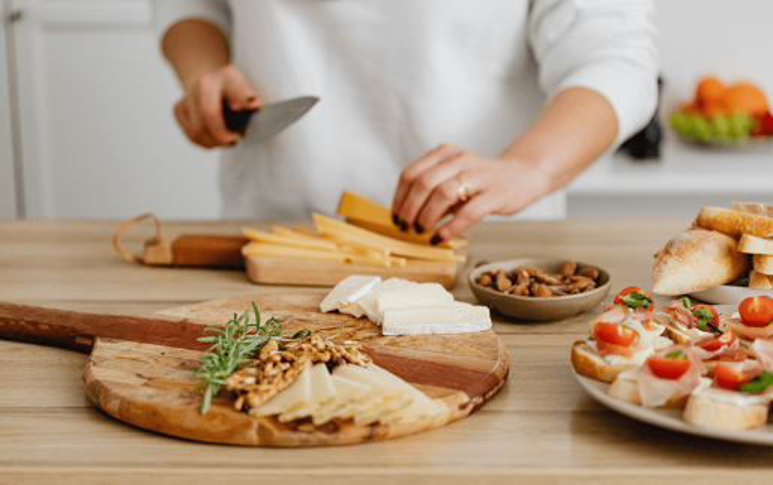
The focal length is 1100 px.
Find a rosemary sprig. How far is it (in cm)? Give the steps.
Pixel: (233, 350)
Edges: (195, 389), (272, 317)
Size in pixels = sqrt((272 - 195)^2 + (389 - 317)^2) = 105 px
Actual size ≈ 8.5 cm
Depth = focal length * actual size / size in pixels = 1100 * 8.5 / 105 = 89.0 cm
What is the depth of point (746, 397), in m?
0.78
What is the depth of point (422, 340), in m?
0.94
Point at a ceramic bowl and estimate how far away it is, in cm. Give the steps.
Pixel: (539, 304)
Edges: (470, 287), (605, 295)
Size in pixels = sqrt((605 - 470)^2 + (295 - 287)^2) = 135 px
Actual size ≈ 12.6 cm
Depth = focal length * actual size / size in pixels = 1100 * 12.6 / 135 = 102.7 cm
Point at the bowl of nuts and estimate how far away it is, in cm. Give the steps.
Pixel: (539, 287)
Edges: (470, 287), (608, 289)
Size in pixels = sqrt((608 - 470)^2 + (289 - 287)^2) = 138 px
Actual size ≈ 13.2 cm
Depth = focal length * actual size / size in pixels = 1100 * 13.2 / 138 = 105.2 cm
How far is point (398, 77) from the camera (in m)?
1.47
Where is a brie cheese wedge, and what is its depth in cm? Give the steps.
Pixel: (436, 320)
Edges: (381, 322), (490, 319)
Size in pixels = sqrt((490 - 381)^2 + (322 - 319)^2) = 109 px
Actual size ≈ 9.4 cm
Depth = focal length * actual size / size in pixels = 1100 * 9.4 / 109 = 94.9 cm
